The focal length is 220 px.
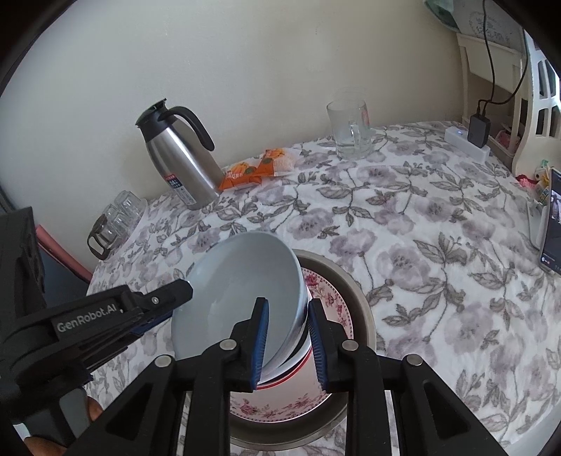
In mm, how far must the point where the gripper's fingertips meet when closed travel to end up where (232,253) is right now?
68

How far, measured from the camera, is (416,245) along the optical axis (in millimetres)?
259

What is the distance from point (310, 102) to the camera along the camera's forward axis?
0.447 meters

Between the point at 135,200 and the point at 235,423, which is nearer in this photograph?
the point at 235,423

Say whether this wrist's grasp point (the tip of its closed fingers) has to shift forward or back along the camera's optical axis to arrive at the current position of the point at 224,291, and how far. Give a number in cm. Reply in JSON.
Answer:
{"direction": "forward", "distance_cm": 4.3}

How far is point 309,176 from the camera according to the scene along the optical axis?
40.4 centimetres

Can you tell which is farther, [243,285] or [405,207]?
[405,207]

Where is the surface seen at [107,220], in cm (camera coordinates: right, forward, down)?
(-58.6, 53.2, -9.1)

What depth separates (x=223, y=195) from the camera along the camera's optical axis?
1.596 ft

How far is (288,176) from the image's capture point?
43.0cm

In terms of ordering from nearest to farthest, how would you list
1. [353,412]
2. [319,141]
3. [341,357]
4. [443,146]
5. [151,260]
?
[353,412] < [341,357] < [443,146] < [151,260] < [319,141]

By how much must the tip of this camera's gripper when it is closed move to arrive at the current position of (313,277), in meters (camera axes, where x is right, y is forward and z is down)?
(0.031, 0.107, -0.003)

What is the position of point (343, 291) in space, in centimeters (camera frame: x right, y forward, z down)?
(6.0, 21.2, 4.5)

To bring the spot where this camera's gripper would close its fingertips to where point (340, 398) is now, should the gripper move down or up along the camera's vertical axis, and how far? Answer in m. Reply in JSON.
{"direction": "down", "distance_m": 0.094}

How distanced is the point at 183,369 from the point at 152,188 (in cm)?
76.2

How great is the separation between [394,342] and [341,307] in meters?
0.084

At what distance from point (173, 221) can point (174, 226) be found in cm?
2.6

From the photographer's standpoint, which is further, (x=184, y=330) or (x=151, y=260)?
(x=151, y=260)

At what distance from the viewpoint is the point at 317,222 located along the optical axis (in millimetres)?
344

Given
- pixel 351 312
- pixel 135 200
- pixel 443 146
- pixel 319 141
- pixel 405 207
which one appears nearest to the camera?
pixel 351 312

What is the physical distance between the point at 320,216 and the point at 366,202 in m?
0.079

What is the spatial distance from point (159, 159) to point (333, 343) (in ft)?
1.591

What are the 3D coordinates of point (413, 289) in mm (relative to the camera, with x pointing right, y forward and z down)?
(160, 231, 53)

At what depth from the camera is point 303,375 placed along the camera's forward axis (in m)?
0.190

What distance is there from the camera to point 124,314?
78mm

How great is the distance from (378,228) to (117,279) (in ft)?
2.131

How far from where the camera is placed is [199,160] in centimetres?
42.5
